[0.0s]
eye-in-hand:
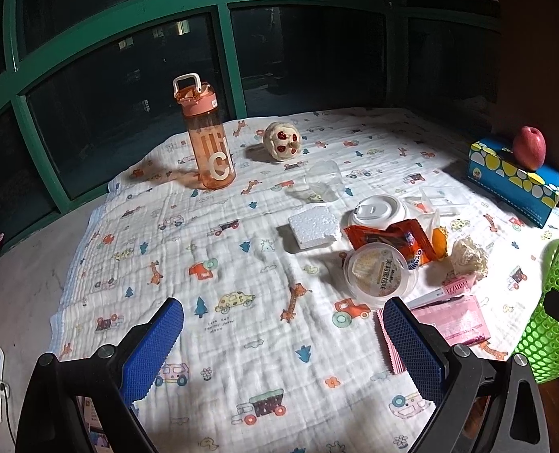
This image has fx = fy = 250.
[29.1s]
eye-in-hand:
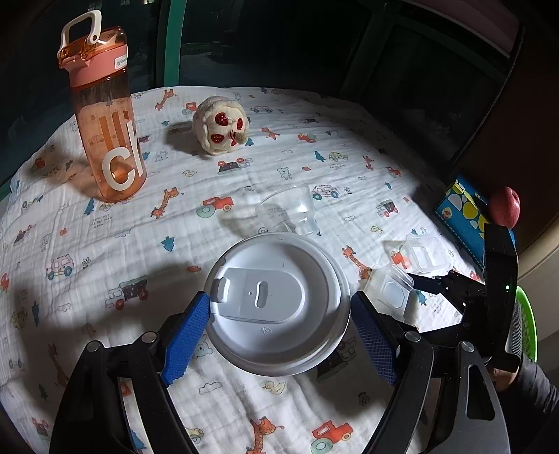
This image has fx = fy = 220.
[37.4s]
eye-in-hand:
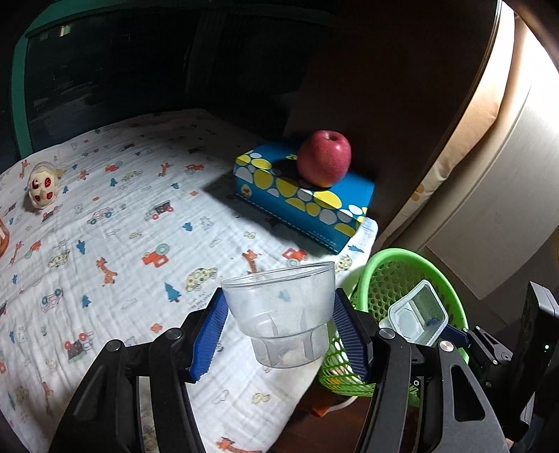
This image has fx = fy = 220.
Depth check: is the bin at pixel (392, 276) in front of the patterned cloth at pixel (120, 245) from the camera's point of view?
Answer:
no
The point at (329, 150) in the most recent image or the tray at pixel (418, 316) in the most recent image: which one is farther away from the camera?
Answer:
the point at (329, 150) in the most recent image
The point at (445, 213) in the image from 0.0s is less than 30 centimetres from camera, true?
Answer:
no
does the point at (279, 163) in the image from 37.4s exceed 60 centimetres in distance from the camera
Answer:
no
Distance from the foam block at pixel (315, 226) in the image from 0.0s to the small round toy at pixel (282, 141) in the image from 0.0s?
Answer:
around 25.2 centimetres
